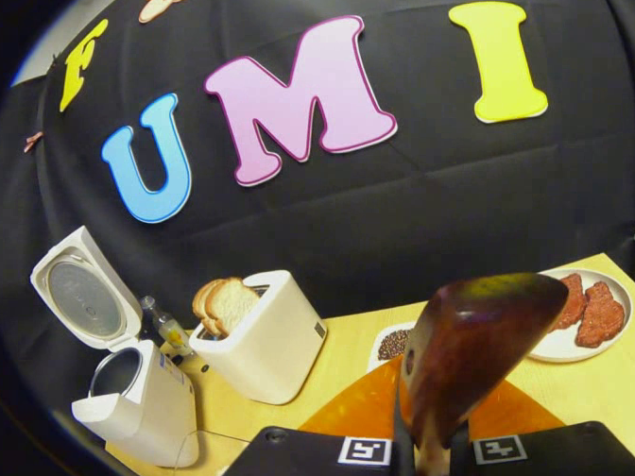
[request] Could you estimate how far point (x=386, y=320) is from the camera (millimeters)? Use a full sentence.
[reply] The camera sees point (x=386, y=320) at a depth of 522 millimeters.
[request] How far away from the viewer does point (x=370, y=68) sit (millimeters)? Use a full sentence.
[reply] From where the picture was taken, point (x=370, y=68) is about 474 millimeters away.
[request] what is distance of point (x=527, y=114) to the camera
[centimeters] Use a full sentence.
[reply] From the lens, point (x=527, y=114) is about 42.6 centimeters away.
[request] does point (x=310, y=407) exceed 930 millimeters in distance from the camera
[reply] no
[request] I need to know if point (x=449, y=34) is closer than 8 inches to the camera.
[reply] no
